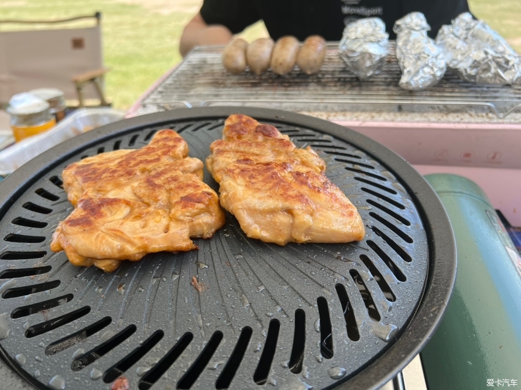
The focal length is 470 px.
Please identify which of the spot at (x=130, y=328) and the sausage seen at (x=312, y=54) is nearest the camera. spot at (x=130, y=328)
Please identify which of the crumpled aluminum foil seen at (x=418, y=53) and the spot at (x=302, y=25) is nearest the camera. crumpled aluminum foil seen at (x=418, y=53)
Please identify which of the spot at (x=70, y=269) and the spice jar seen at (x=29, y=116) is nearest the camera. spot at (x=70, y=269)
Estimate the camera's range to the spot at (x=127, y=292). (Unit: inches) 14.9
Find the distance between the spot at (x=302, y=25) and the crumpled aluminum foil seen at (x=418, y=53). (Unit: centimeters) 40.0
